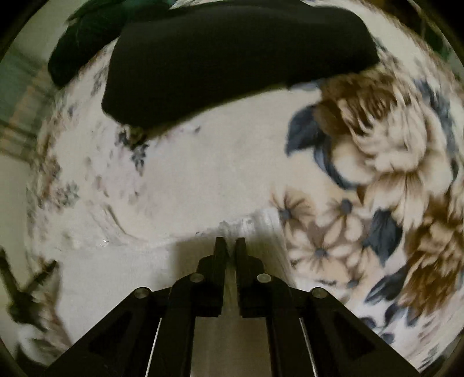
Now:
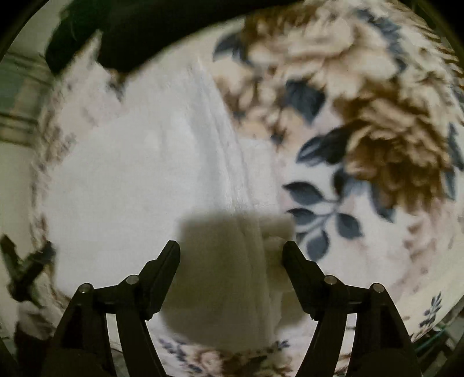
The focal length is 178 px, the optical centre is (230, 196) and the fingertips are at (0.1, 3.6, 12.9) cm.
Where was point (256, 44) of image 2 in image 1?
[343, 145]
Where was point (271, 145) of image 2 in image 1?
[348, 290]
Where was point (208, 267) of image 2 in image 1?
out of view
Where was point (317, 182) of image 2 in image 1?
[374, 316]
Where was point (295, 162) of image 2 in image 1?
[363, 303]
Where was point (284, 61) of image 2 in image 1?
[372, 179]
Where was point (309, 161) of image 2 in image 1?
[373, 300]
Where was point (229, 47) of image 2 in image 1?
[310, 144]
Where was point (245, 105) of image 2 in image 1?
[330, 243]
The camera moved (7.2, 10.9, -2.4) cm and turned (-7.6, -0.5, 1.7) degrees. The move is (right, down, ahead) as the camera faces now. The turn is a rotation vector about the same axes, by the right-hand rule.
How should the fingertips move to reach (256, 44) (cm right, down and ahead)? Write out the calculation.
Same point in image 1: (343, 145)
Lens distortion: too large to triangulate
Depth by eye ≈ 14.9 cm
Right of the camera ≈ 3.0 cm
Down from the camera ≈ -17.7 cm
Offset = (right, down, depth) - fingertips = (3.0, -17.7, 14.9) - (0.1, 3.6, 12.9) = (2.9, -21.3, 2.0) cm
Between the fingers? no
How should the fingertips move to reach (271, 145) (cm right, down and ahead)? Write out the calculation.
Same point in image 1: (348, 290)
Lens distortion: too large to triangulate
Depth by eye ≈ 14.9 cm
Right of the camera ≈ 3.7 cm
Down from the camera ≈ -4.5 cm
Offset = (right, down, depth) - fingertips = (3.7, -4.5, 14.9) - (0.1, 3.6, 12.9) = (3.6, -8.1, 2.0) cm
Between the fingers? no
